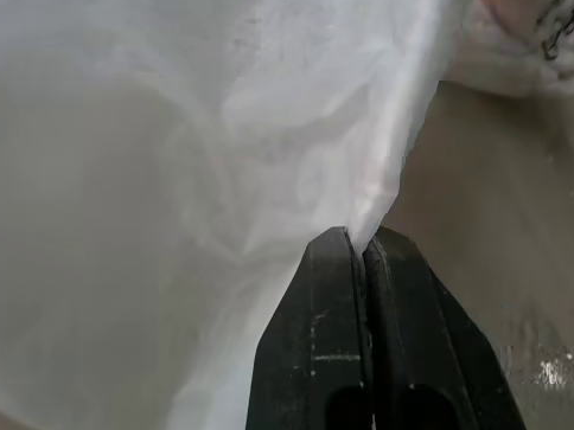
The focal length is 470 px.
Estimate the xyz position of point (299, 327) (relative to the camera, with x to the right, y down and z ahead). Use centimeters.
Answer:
(0.2, 1.6, 6.5)

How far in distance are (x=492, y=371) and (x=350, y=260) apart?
27 mm

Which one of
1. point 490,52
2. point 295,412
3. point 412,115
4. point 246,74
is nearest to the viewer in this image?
point 295,412

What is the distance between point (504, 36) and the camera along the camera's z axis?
22.3 cm

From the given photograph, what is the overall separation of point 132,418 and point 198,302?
0.087ft

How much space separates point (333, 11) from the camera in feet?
0.452

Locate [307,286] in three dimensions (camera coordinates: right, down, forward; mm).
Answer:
(3, 11, 71)

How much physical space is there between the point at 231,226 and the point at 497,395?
0.072m

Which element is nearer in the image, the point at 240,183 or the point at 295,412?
the point at 295,412

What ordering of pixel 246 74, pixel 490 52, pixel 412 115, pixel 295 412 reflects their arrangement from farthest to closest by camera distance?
1. pixel 490 52
2. pixel 246 74
3. pixel 412 115
4. pixel 295 412

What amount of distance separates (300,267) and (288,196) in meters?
0.043

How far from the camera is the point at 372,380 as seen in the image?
0.213ft

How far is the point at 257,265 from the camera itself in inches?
4.39

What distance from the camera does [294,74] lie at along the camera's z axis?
130 millimetres

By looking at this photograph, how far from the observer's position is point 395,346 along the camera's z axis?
0.201 ft

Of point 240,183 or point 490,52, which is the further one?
point 490,52

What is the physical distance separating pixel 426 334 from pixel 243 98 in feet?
0.283

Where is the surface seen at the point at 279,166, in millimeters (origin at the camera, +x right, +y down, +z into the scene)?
(-2, -13, 120)

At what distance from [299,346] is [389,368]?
12 millimetres

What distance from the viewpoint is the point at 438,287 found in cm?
7.0

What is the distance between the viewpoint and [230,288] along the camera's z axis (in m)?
0.109

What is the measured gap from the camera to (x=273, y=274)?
110mm

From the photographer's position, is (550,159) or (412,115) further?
(550,159)
